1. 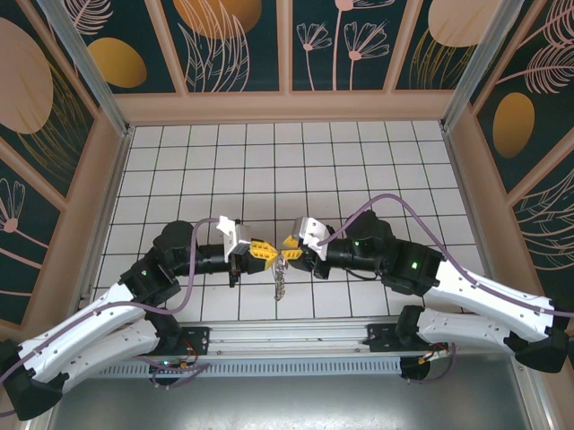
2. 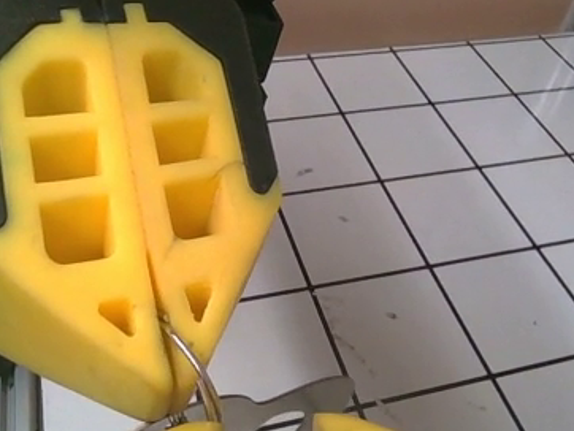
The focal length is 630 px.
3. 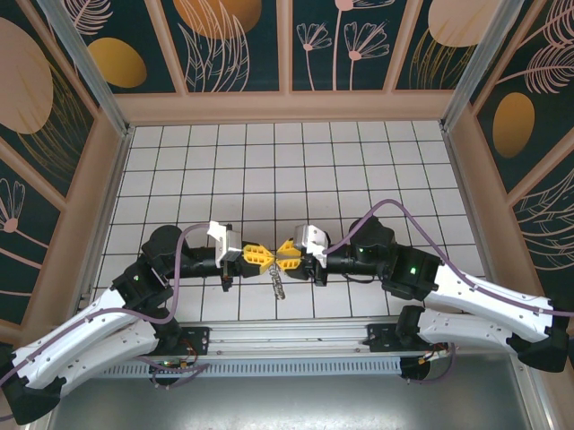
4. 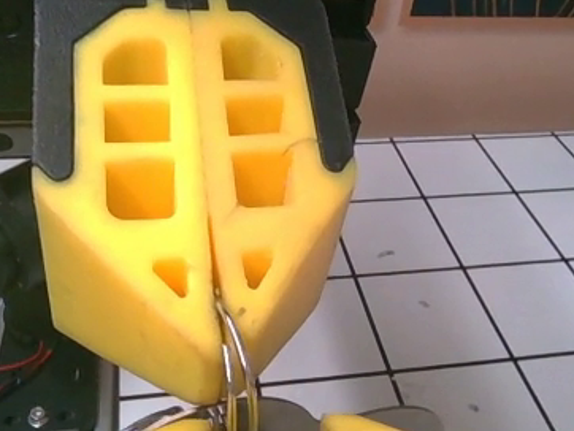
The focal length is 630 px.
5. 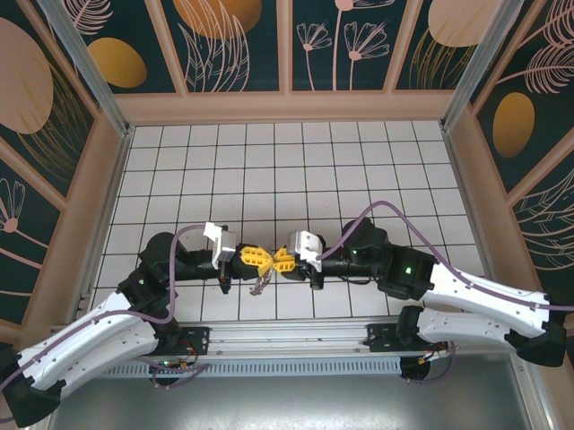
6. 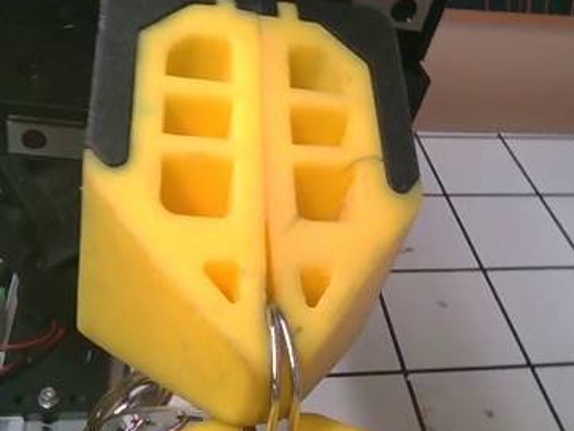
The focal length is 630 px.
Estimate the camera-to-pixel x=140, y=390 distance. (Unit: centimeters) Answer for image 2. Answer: 9.3cm
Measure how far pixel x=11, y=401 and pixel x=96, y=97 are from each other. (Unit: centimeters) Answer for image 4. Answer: 38.0cm
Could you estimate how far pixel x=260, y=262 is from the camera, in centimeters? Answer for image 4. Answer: 9.4cm
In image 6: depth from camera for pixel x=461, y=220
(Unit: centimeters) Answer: 60.2cm
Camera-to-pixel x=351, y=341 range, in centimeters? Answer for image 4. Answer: 49.1cm
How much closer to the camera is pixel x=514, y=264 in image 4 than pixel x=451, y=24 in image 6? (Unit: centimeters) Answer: 13.6cm
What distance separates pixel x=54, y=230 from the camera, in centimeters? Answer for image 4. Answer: 9.0cm
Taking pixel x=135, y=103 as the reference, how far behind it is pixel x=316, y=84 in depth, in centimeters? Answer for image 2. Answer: 56.2cm
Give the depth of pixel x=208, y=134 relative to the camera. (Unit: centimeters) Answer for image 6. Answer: 9.8cm
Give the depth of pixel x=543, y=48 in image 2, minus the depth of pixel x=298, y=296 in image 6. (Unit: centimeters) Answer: 68.0cm
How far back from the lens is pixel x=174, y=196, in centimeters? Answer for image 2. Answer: 10.2cm
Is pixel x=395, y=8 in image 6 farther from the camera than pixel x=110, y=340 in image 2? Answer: Yes
